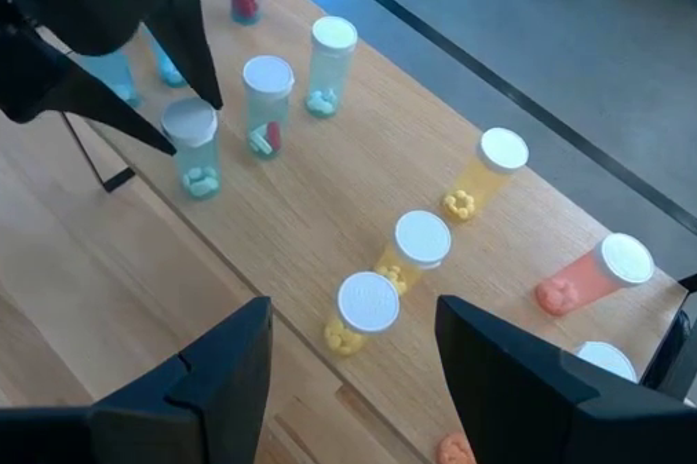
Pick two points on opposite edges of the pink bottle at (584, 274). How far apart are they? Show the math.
Actual size ~ 6.5 cm
Endpoints: (536, 294), (647, 250)
Size in pixels = sqrt((647 - 536)**2 + (294 - 250)**2) = 119 px
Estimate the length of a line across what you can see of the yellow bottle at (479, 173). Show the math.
Actual size ~ 6.4 cm
Endpoints: (444, 210), (517, 135)
Size in pixels = sqrt((517 - 444)**2 + (210 - 135)**2) = 105 px
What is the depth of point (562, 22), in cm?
204.7
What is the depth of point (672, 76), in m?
1.98
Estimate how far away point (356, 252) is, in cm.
26.6
